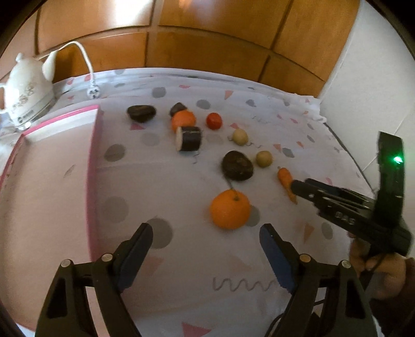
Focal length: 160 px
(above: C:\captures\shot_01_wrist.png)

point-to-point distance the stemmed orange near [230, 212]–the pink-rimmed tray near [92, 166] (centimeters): 15.8
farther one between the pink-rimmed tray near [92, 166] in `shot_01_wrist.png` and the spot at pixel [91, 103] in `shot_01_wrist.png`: spot at pixel [91, 103] in `shot_01_wrist.png`
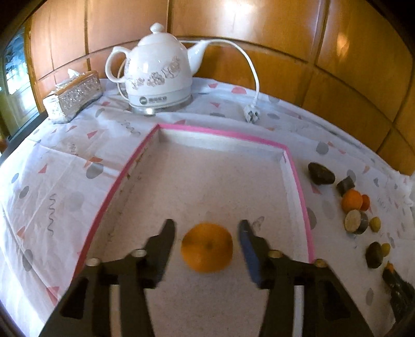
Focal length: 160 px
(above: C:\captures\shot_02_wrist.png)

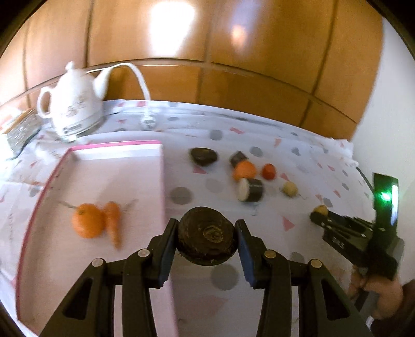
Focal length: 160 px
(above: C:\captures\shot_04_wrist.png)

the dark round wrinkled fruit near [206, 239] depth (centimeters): 9.7
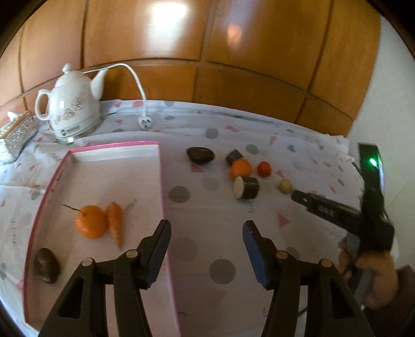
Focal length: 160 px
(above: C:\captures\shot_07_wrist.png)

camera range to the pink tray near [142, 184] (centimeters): 22.5
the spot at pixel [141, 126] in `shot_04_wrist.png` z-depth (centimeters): 34.2
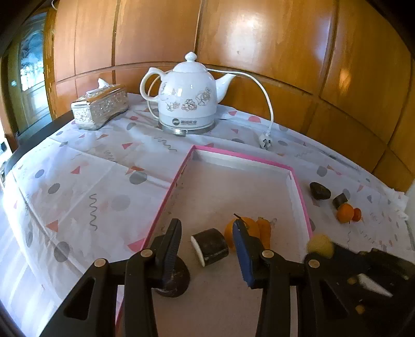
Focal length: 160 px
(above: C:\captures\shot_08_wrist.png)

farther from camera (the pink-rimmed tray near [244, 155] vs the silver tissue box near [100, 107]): silver tissue box
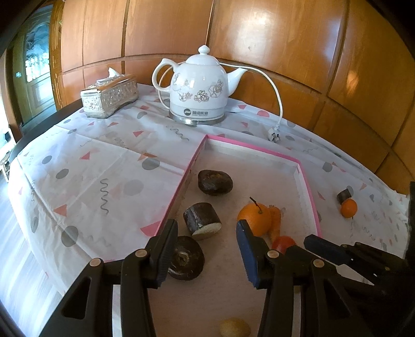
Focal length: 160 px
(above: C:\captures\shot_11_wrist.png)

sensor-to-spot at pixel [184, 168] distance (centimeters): 25.1
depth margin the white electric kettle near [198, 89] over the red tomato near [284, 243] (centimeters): 14.9
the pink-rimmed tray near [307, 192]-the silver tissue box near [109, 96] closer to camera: pink-rimmed tray
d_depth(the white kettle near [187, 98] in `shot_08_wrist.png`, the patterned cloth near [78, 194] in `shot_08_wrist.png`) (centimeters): 10.6
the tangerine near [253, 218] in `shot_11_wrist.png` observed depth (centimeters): 16.2
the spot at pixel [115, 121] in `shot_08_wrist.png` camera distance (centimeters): 40.1
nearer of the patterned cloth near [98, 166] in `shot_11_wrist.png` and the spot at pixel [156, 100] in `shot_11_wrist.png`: patterned cloth near [98, 166] in `shot_11_wrist.png`
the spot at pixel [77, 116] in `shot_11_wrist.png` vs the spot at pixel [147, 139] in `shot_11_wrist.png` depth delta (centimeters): 7.6
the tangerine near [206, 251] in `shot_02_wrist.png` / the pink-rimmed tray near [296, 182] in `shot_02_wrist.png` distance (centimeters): 12.3
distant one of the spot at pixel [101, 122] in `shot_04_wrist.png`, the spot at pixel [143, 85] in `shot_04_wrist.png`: spot at pixel [101, 122] in `shot_04_wrist.png`
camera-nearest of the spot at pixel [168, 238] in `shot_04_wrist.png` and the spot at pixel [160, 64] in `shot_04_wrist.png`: spot at pixel [168, 238] in `shot_04_wrist.png`
